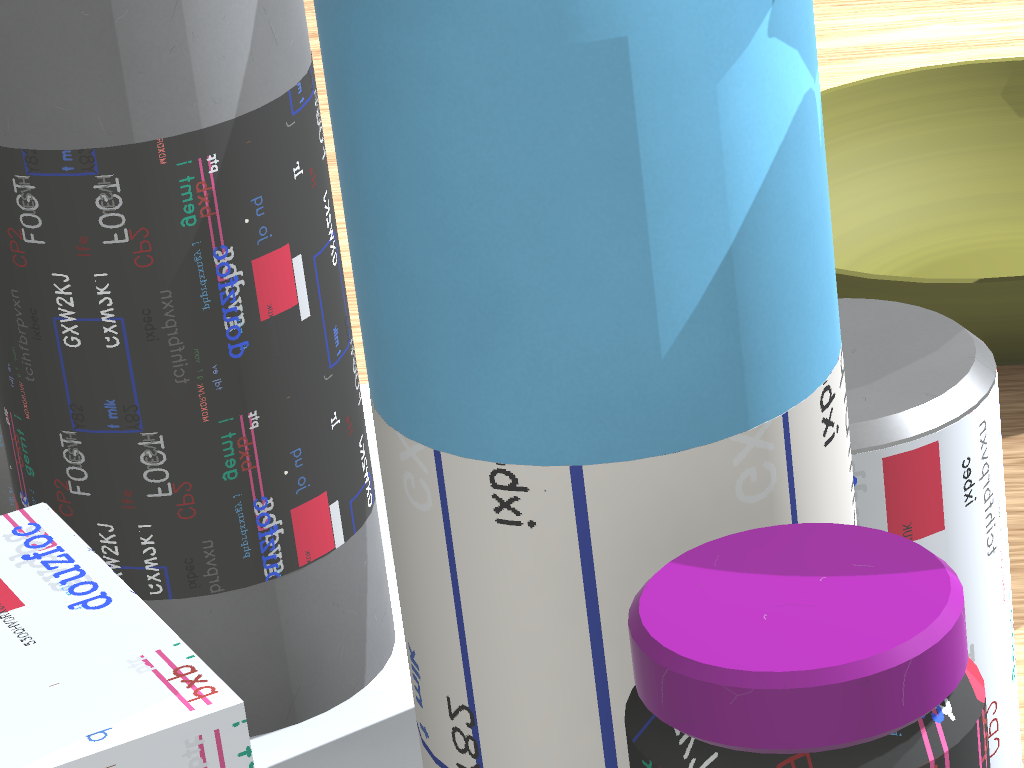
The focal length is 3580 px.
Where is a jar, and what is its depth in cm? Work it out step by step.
Location: (804, 656)
Opposite edges: (630, 645), (966, 645)
Size in the image = 966 - 630 = 336 px
True size: about 5.4 cm
Depth = focal length * true size / size in the image = 3580 * 5.4 / 336 = 57.5 cm
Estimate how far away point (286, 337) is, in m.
0.837
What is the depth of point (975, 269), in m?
1.070
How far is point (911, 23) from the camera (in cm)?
129.0
